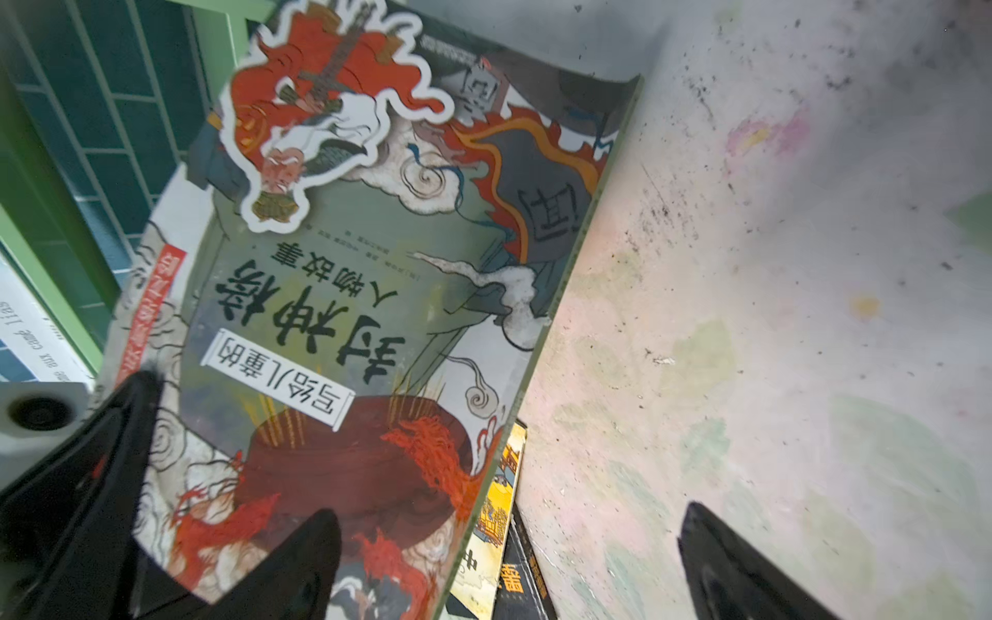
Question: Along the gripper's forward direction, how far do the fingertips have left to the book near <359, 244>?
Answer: ~3.1 inches

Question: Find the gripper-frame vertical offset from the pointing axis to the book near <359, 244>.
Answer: 2.0 inches up

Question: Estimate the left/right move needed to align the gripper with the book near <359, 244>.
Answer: 2.4 inches left

